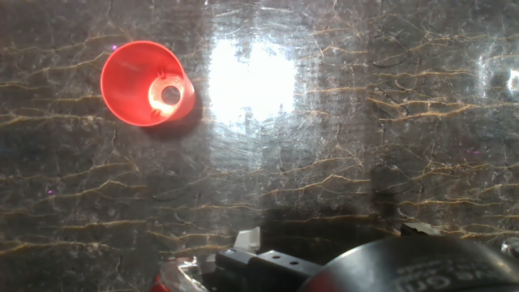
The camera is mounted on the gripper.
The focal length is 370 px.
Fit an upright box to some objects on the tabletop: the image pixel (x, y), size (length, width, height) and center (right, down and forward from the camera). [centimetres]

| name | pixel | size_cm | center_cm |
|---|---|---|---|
| red plastic cup | [134, 78] | [7.4, 7.1, 9.0] | [-10.5, -5.9, 38.0] |

